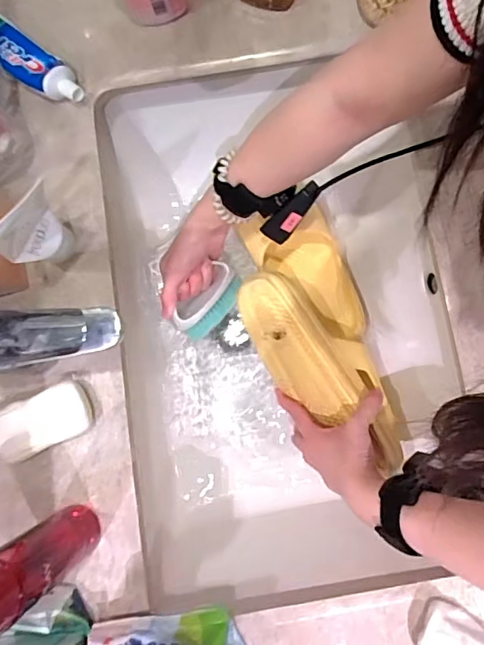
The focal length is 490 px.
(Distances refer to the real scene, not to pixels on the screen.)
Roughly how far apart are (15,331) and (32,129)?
280 mm

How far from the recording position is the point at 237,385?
63.2cm

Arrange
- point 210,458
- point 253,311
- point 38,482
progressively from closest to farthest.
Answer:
point 38,482, point 253,311, point 210,458

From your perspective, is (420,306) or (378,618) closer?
(378,618)

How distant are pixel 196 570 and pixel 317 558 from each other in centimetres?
12.4

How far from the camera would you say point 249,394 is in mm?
631

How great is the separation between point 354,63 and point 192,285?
0.32 meters

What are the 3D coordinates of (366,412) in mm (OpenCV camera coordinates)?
(125, 88, 483)

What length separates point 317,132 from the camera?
14.84 inches

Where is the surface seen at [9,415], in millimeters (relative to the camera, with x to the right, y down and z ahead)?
(-198, 78, 458)

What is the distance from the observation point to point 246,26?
489 millimetres

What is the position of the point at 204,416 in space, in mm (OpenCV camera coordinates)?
(-43, 114, 627)

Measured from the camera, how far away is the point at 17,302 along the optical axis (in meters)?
0.49

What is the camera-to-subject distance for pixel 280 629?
0.44m

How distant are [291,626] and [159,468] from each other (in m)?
0.23

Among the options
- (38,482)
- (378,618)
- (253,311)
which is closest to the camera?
(378,618)

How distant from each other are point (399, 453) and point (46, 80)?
0.51m

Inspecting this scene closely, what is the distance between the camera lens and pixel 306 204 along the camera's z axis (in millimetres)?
466

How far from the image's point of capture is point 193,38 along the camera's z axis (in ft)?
1.62

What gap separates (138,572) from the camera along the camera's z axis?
45.8 centimetres

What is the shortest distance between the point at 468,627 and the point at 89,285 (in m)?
0.45

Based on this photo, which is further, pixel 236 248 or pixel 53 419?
pixel 236 248

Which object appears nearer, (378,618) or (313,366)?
(378,618)
